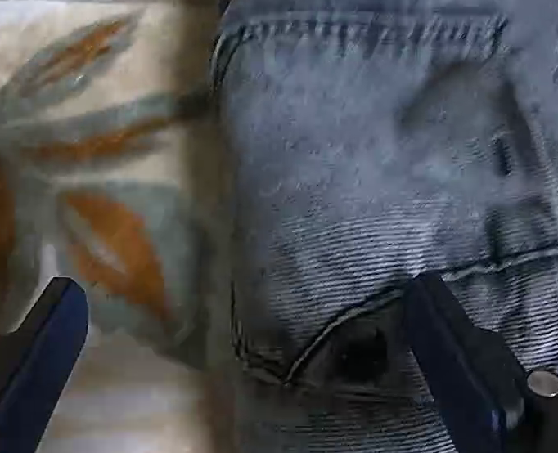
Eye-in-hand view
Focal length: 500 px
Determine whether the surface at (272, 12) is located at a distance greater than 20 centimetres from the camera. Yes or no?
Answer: No.
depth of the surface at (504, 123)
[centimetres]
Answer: 13.4 centimetres.
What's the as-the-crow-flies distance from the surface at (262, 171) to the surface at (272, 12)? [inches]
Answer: 1.9 inches.
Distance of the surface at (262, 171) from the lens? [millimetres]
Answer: 130 millimetres.
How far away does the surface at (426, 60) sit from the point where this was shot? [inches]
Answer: 5.5 inches.
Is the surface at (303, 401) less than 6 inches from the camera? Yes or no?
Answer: Yes.
